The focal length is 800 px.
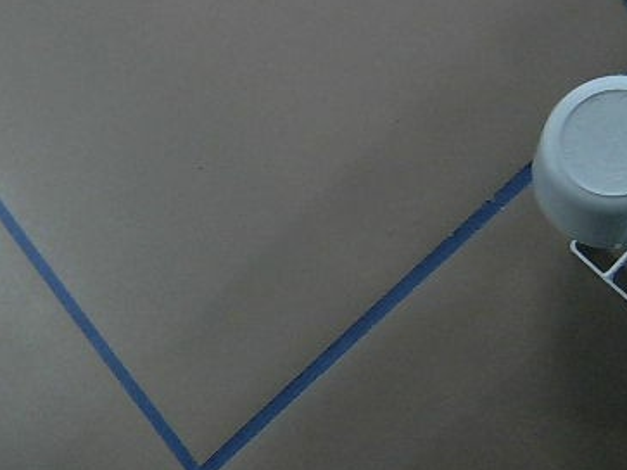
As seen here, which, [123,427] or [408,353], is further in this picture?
[123,427]

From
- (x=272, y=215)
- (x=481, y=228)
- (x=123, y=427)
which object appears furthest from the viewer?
(x=123, y=427)

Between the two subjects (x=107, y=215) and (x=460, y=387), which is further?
(x=107, y=215)

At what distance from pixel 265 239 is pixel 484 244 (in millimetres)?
143

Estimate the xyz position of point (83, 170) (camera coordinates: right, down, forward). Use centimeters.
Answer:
(-16.6, -4.7, 57.7)

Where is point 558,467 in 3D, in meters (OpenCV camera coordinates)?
(0.144, 0.136, 0.478)

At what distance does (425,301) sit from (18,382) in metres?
0.310

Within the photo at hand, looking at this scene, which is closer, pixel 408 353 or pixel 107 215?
pixel 408 353

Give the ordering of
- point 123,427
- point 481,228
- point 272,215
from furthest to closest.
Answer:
point 123,427 > point 272,215 > point 481,228

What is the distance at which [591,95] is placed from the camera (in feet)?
1.072

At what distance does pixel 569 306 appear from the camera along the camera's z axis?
0.475 m

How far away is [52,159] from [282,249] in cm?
19.1

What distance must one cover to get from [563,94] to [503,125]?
0.128 feet

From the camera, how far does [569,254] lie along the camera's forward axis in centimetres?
47.4

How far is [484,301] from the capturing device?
1.609 feet

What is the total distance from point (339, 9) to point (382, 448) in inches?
11.10

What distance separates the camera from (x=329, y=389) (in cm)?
52.1

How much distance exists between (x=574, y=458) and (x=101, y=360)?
321 mm

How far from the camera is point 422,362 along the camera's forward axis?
503 mm

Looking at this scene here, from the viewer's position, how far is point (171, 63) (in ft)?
1.822

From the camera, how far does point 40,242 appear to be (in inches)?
23.19

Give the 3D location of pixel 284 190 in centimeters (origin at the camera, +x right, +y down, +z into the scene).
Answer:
(-1.9, -2.9, 53.0)

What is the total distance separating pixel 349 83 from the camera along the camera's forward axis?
0.516 metres
